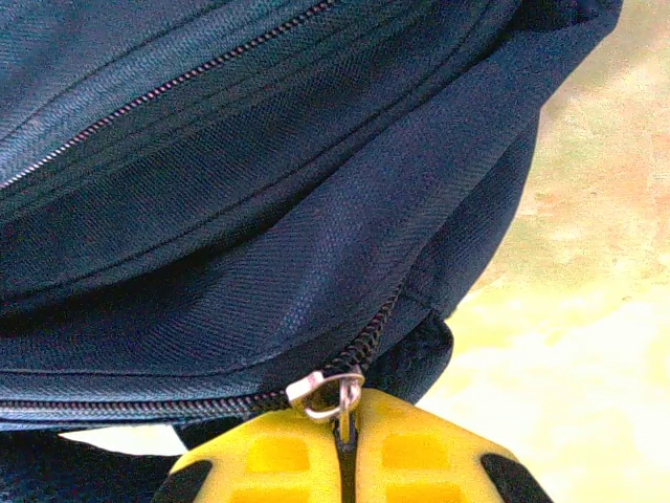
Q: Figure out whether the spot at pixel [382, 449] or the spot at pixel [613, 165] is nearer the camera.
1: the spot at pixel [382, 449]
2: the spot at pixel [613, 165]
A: 1
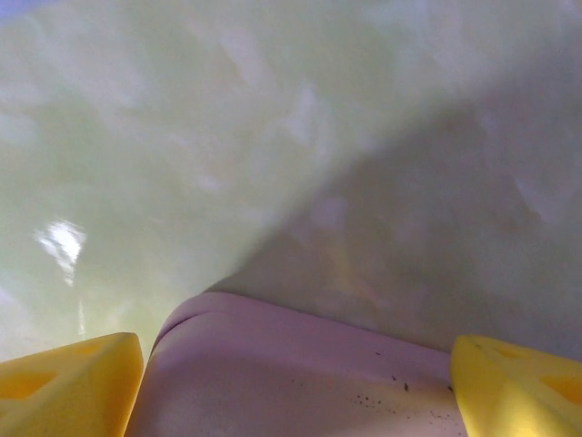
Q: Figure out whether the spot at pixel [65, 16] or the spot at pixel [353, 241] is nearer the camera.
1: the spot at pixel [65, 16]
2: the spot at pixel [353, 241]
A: 1
